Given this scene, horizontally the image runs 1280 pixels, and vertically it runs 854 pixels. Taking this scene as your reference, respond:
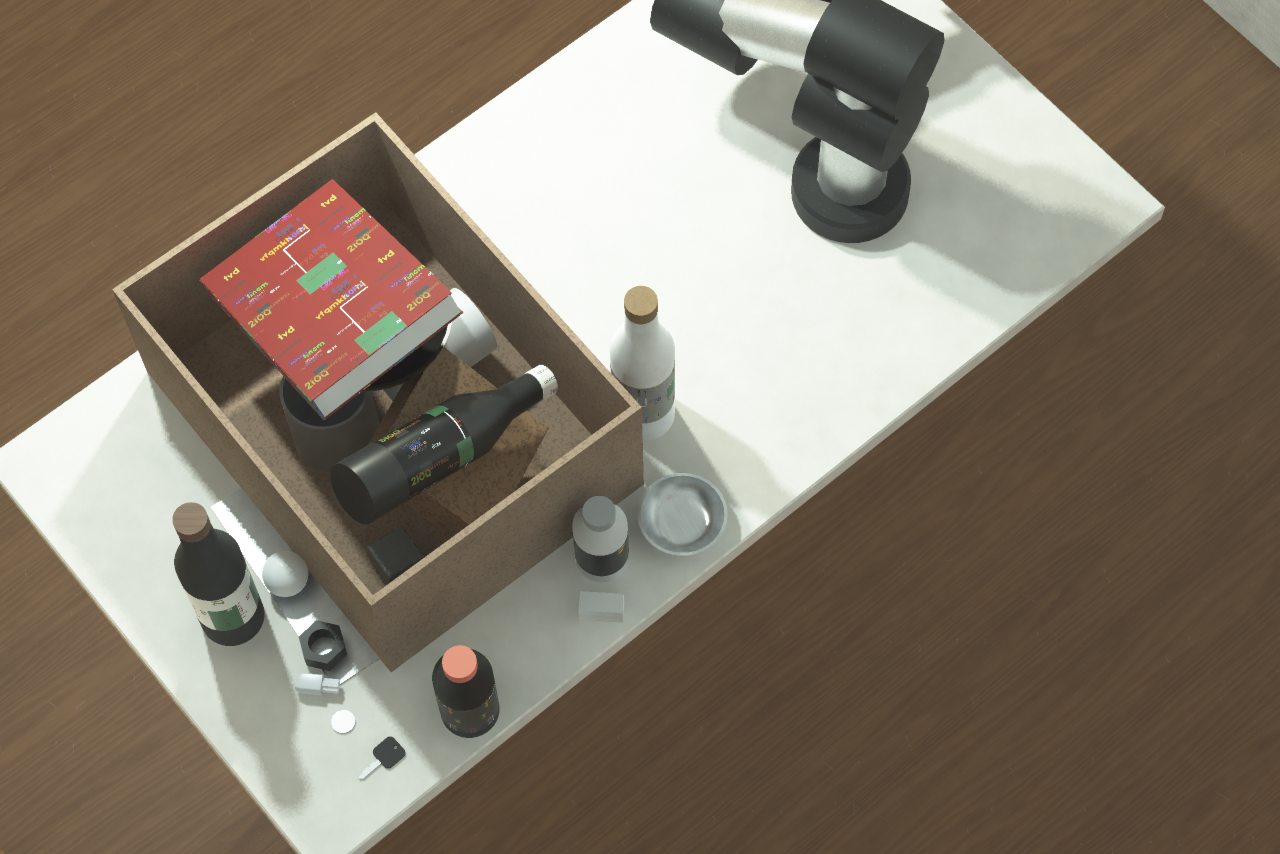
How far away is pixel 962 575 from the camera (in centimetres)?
323.1

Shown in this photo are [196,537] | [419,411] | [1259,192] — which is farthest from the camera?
[1259,192]

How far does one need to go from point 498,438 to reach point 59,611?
113.3cm

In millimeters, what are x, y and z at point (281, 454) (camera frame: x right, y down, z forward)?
(-344, 26, 2443)

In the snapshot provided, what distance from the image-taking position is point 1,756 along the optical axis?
3144 millimetres

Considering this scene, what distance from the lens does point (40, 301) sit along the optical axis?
134.46 inches

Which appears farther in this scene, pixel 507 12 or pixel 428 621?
pixel 507 12

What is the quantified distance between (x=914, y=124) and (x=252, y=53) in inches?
56.16

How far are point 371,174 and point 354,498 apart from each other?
0.399m

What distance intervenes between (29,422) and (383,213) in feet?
3.214

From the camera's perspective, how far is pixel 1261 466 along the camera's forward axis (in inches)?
129.53

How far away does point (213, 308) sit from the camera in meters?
2.466

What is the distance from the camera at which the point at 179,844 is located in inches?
121.80

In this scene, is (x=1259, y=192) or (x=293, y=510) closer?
(x=293, y=510)

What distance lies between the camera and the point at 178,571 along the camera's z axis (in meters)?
2.239

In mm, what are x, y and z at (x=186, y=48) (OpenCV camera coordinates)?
(-638, -533, 3585)

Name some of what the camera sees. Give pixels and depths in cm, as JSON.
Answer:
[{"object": "plug", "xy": [316, 684], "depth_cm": 232.9}]

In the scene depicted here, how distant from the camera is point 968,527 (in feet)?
10.691
